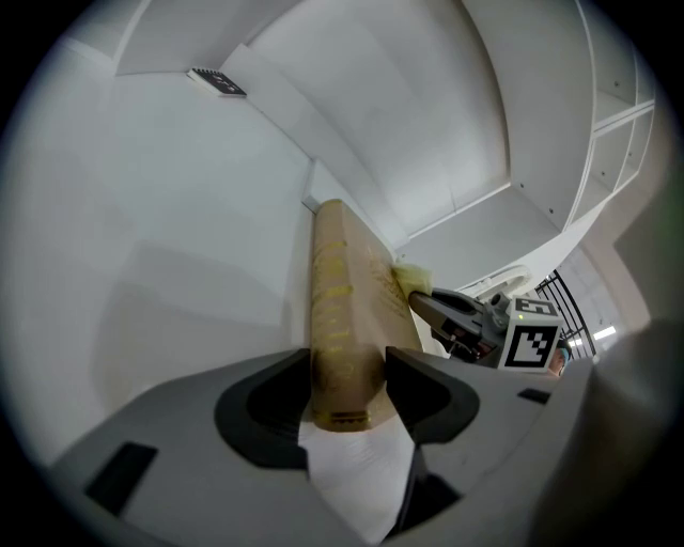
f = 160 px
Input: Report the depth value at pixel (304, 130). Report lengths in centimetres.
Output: 26.4 cm.
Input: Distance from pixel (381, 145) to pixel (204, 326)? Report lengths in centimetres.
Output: 45.1 cm.
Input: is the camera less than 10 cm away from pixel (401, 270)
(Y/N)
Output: N.
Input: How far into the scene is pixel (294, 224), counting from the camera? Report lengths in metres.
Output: 0.163 m.
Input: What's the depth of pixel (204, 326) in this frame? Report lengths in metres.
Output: 0.063 m.
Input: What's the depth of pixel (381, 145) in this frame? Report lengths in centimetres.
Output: 32.4 cm.
